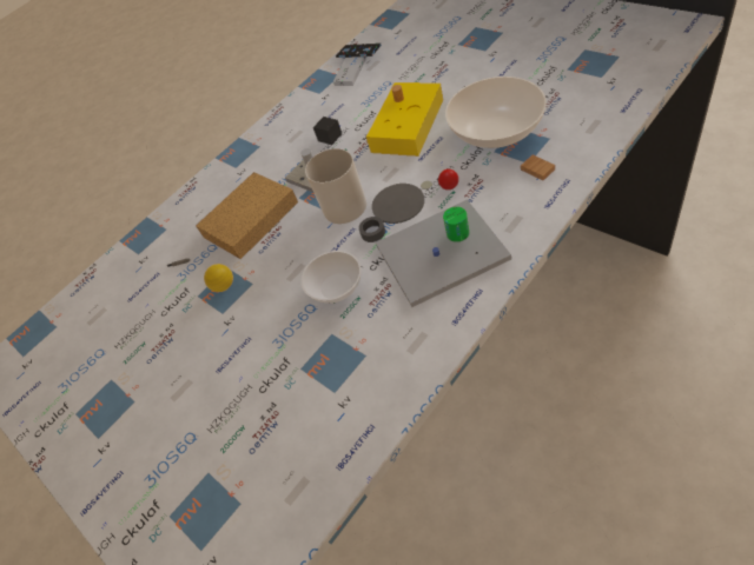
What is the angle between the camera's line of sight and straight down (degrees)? 39
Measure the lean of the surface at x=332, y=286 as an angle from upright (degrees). 90
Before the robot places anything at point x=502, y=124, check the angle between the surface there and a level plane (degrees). 0
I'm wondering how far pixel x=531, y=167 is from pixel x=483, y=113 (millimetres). 202
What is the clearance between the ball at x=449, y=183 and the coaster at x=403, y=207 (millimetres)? 34
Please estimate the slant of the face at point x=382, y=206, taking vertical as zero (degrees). 90
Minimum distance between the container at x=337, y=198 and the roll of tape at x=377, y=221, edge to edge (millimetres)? 30
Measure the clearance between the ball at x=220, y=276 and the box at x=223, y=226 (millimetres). 39
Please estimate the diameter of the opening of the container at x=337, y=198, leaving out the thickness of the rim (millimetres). 88
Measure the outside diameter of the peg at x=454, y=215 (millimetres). 41
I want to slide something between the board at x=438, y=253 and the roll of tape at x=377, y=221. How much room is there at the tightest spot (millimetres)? 12
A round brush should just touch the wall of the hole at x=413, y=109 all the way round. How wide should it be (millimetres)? 31
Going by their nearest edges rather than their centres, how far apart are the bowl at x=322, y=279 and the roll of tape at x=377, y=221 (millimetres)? 60
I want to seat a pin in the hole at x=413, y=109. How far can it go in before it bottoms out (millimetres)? 5
